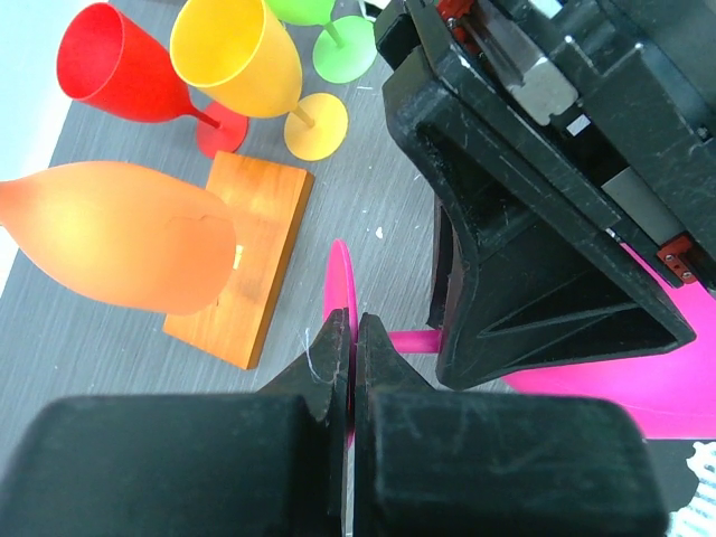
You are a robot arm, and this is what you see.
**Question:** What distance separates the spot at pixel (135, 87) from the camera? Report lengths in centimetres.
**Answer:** 36.8 centimetres

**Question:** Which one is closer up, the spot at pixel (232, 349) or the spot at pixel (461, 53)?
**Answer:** The spot at pixel (461, 53)

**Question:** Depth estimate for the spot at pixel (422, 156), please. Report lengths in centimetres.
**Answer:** 7.9 centimetres

